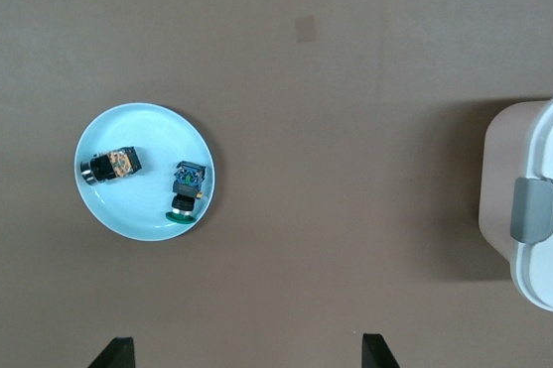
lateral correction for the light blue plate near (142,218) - left 175 mm
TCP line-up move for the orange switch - left 198 mm; up 74 mm
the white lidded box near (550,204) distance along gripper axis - 205 mm
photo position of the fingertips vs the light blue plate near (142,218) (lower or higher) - lower
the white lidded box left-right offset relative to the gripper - right 274 mm
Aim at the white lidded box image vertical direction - up
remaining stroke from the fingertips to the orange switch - 333 mm
